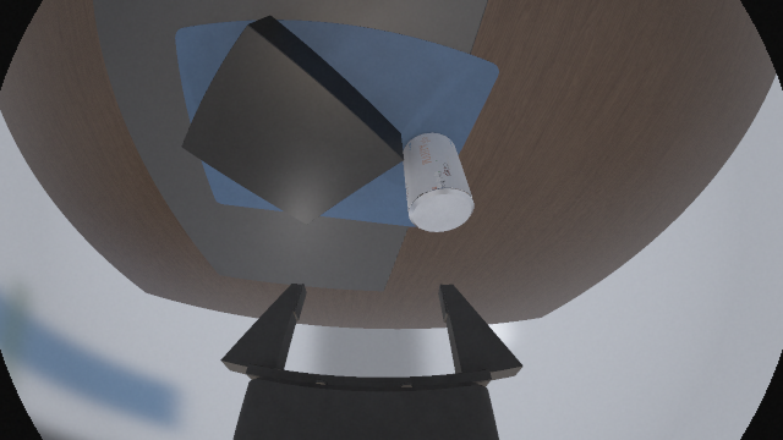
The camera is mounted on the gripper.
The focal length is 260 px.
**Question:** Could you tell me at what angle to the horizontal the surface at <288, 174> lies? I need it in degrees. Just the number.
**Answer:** 0

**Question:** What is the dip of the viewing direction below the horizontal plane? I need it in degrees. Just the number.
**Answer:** 38

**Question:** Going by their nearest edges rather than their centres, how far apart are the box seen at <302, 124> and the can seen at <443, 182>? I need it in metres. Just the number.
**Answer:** 0.015

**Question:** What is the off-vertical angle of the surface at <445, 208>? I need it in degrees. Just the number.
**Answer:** 90

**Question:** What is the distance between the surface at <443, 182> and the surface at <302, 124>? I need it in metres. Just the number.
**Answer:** 0.156

